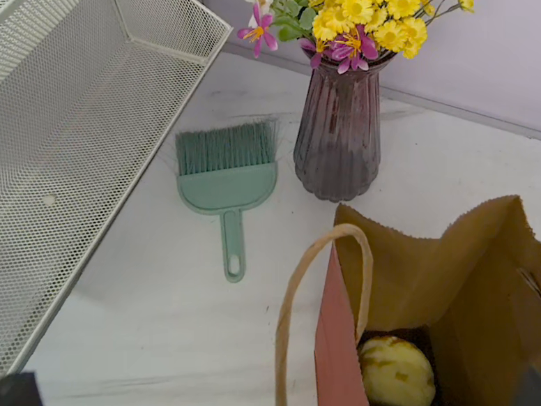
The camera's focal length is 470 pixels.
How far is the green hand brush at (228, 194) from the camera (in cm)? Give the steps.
Real size ~ 18.8 cm
Opposite edges: (225, 128), (232, 282)
Apparent size = sqrt((232 - 225)**2 + (282 - 128)**2) = 154 px
Depth = focal length * real size / apparent size = 470 * 18.8 / 154 = 57.4 cm
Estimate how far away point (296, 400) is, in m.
0.440
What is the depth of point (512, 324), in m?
0.271
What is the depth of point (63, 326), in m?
0.484
